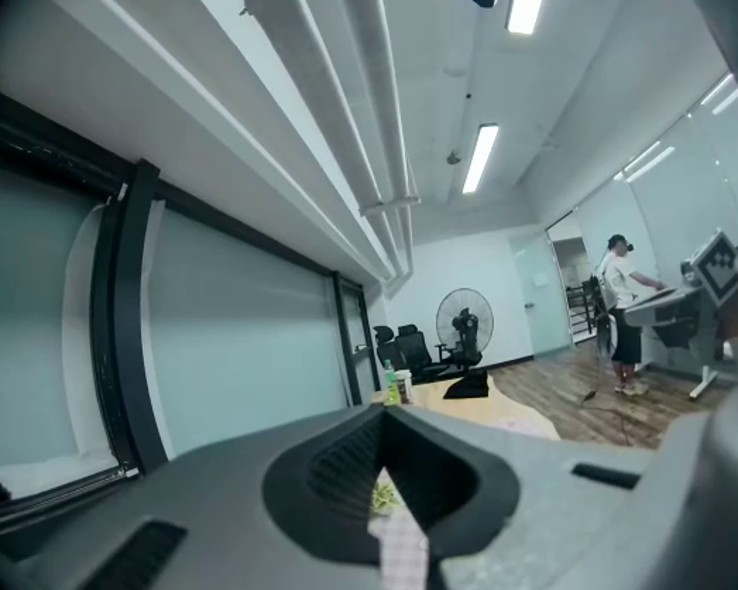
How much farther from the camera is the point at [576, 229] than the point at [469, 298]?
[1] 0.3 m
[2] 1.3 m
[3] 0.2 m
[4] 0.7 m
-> [4] 0.7 m
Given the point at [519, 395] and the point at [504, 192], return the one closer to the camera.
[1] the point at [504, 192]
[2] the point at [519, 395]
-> [2] the point at [519, 395]
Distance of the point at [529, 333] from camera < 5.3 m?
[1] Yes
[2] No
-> [1] Yes
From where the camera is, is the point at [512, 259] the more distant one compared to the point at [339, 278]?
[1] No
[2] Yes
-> [2] Yes
